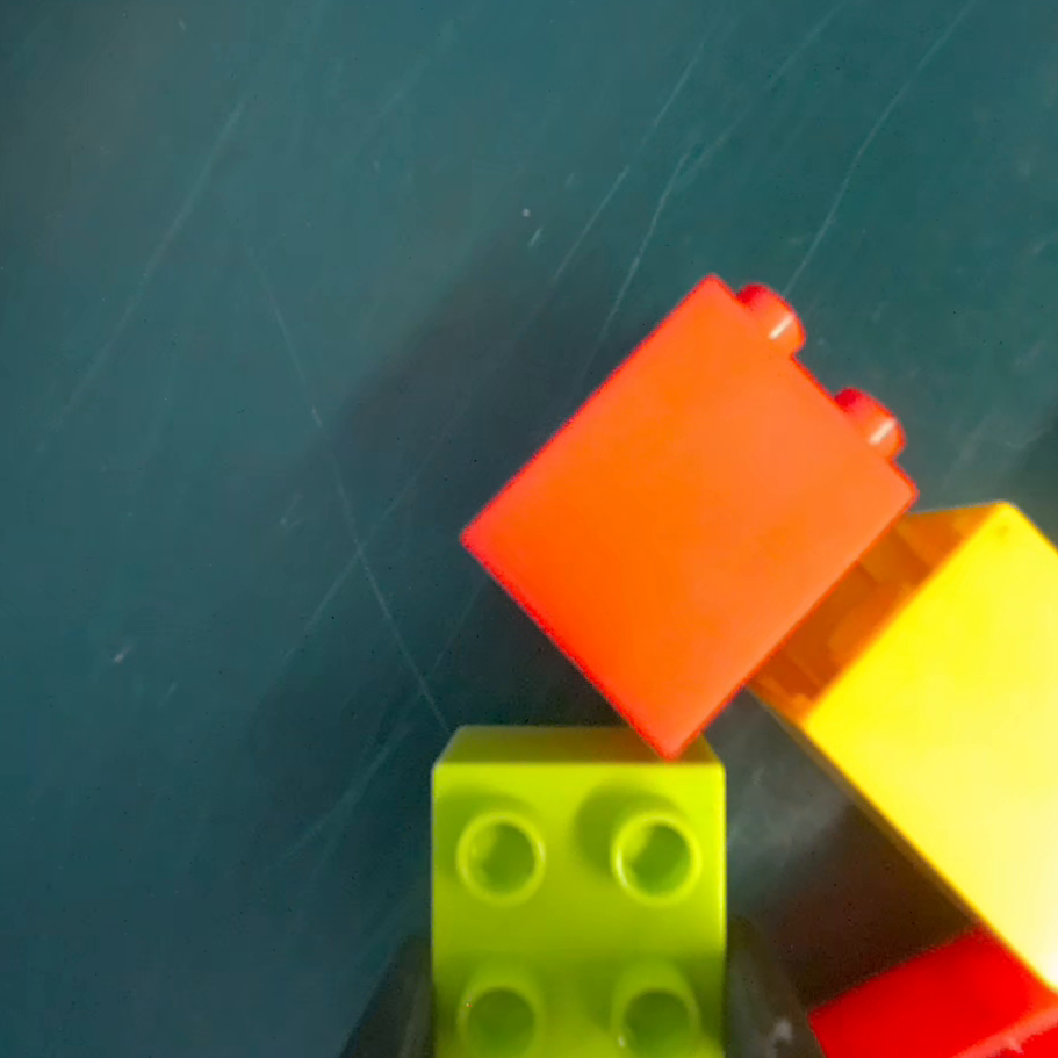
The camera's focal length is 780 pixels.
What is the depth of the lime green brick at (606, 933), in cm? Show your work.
Real size: about 3.0 cm
Edge pixels: (432, 933), (725, 933)
Size in pixels = 725 - 432 = 293 px
Distance = focal length * real size / size in pixels = 780 * 3.0 / 293 = 8.0 cm
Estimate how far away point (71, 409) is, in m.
0.11
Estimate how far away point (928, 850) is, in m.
0.08
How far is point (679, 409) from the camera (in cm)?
8.2
